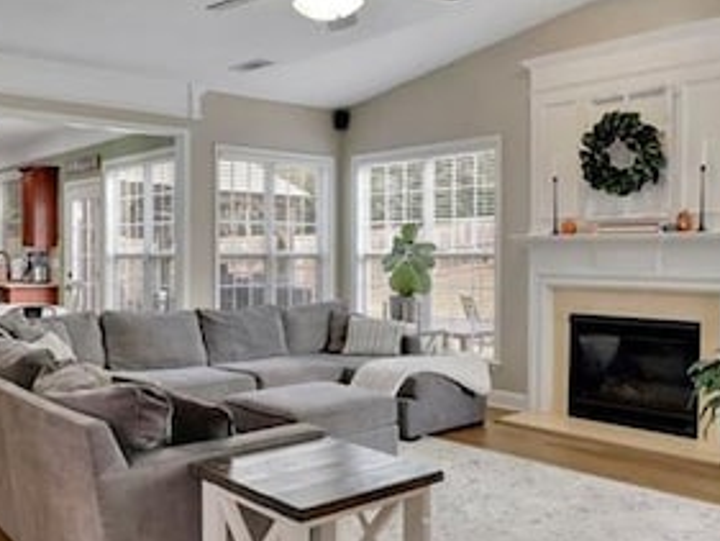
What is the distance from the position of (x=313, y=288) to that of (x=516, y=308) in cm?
223

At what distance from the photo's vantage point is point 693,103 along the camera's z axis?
543 centimetres

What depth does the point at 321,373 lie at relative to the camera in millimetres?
5489

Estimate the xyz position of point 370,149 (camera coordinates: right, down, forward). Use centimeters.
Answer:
(4, -120, 746)

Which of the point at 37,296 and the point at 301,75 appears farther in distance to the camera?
the point at 37,296

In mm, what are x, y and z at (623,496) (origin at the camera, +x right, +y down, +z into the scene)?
(1368, 1221, 4264)

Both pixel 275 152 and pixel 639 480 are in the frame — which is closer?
pixel 639 480

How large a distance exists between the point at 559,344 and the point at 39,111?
14.6 feet

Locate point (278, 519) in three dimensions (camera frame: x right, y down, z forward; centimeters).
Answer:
(-25, 72, 210)

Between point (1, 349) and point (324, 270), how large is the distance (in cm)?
473

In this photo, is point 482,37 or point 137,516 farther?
point 482,37

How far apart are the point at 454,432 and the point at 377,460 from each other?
306cm

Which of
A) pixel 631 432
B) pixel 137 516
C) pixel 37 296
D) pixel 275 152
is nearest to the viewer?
pixel 137 516

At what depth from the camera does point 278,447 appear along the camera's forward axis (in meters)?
2.72

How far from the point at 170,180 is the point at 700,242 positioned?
467 centimetres

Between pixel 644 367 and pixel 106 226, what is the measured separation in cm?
540

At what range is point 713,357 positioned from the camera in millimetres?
5310

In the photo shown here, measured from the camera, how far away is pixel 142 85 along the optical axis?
19.9 ft

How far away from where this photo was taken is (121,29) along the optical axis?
15.9 ft

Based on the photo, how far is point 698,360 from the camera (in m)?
5.45

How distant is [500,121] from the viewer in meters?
6.42

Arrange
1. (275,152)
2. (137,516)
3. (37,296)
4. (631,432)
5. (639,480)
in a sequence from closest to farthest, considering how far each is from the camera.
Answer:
(137,516) < (639,480) < (631,432) < (275,152) < (37,296)

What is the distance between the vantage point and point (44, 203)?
8.64 metres
